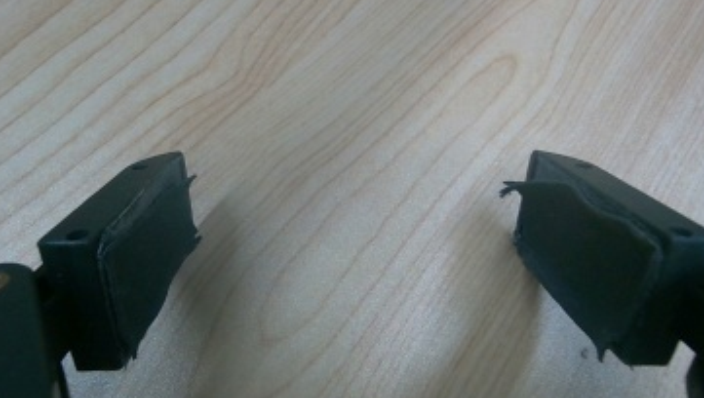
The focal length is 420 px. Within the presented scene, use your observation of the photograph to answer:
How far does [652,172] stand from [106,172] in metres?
0.145

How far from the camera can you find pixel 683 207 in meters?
0.114

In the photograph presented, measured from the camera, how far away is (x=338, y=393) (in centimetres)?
9.2

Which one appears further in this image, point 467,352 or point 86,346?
point 467,352

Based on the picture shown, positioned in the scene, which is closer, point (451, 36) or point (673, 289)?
point (673, 289)

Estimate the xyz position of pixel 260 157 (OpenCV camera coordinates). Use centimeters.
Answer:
(-2.4, -1.1, 11.1)

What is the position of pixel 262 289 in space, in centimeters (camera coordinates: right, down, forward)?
(-2.1, 2.1, 9.8)

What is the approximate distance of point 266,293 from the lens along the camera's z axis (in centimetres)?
9.8

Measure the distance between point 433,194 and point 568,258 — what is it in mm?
36

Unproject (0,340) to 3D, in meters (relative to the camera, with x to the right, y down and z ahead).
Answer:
(-0.044, 0.018, 0.050)

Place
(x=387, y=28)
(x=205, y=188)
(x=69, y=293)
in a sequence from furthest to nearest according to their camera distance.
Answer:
(x=387, y=28)
(x=205, y=188)
(x=69, y=293)

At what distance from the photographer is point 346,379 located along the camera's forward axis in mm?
93

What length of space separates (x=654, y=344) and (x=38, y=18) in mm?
175

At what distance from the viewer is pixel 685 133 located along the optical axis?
0.122 meters

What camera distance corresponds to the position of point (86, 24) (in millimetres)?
123

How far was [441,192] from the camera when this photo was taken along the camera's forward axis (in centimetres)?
11.0

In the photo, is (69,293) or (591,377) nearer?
(69,293)

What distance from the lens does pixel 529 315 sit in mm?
101

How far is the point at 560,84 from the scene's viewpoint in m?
0.125

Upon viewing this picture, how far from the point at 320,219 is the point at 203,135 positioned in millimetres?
40

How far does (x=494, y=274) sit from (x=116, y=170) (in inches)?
3.91

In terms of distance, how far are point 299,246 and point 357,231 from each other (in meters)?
0.015

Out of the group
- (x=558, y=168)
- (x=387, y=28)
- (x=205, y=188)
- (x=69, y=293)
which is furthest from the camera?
(x=387, y=28)
